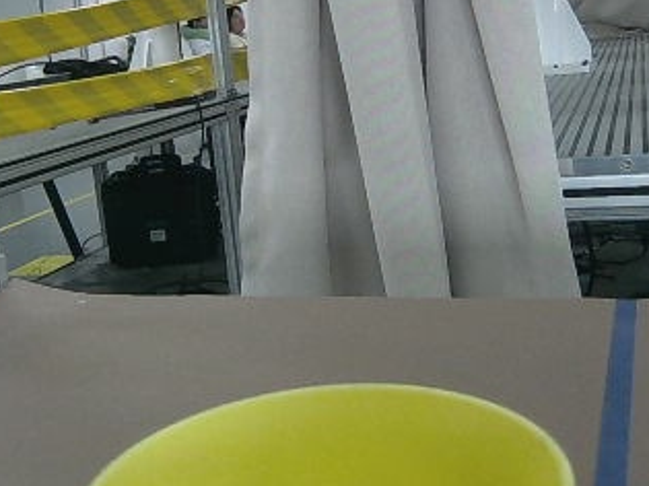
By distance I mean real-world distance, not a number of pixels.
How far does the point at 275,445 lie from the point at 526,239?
0.851 metres

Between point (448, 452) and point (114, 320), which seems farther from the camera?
point (114, 320)

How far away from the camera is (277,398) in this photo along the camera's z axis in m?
0.187

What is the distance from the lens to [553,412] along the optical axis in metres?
0.376

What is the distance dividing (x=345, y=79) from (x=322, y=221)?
6.85 inches

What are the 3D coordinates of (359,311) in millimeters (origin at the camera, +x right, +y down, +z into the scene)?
(18, 36, 513)

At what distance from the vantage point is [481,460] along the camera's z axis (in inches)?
6.90

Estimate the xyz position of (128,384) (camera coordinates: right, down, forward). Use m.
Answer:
(-0.090, 0.064, 0.447)

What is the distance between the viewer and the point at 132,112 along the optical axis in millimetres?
2154

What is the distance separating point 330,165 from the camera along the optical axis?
108.4 cm

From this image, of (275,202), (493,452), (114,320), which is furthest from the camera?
(275,202)

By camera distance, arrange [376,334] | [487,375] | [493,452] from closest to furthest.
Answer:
[493,452] → [487,375] → [376,334]

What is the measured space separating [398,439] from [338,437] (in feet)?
0.038

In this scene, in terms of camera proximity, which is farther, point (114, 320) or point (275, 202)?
point (275, 202)

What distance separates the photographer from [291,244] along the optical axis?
1.088 metres

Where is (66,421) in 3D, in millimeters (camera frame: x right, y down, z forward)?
(-109, 75, 414)

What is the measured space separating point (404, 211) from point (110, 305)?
496 millimetres

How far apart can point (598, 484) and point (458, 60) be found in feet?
2.418

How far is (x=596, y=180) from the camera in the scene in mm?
1066

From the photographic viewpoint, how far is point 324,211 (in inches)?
43.04

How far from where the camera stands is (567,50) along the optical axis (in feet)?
6.797

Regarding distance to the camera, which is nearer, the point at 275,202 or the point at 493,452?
the point at 493,452

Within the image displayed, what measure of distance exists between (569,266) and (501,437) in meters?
0.877
